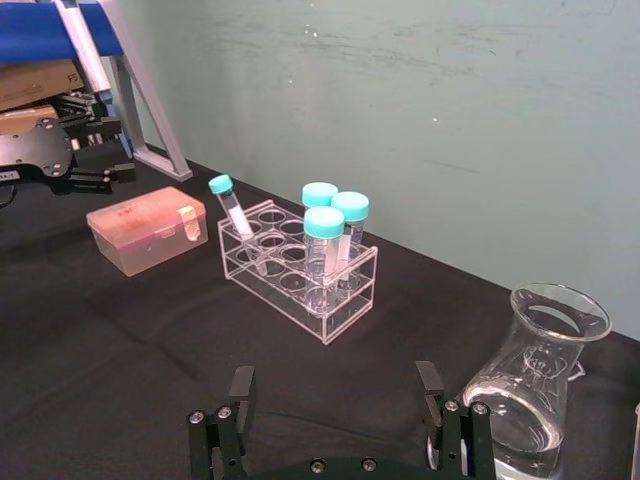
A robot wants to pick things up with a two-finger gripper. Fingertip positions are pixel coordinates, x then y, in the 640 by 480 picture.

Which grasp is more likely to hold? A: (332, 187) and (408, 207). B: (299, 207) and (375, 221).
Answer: B

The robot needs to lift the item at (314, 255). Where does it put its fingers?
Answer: [[294, 211], [372, 239]]

